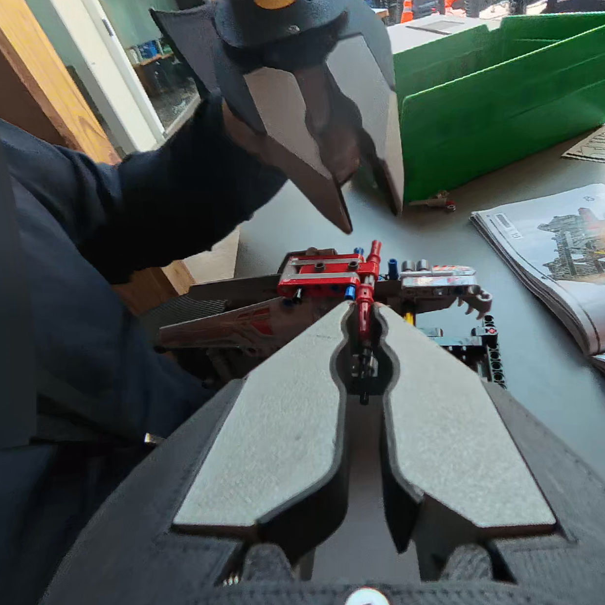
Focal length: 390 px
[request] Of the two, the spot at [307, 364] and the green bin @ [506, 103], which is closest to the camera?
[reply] the spot at [307, 364]
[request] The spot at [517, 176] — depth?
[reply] 0.400 m
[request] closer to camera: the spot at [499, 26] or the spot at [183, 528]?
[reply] the spot at [183, 528]
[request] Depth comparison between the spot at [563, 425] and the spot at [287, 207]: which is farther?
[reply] the spot at [287, 207]
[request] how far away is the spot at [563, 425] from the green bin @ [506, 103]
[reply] 0.334 m
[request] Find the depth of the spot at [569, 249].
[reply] 0.273 m
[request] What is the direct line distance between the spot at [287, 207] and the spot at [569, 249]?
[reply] 0.325 m
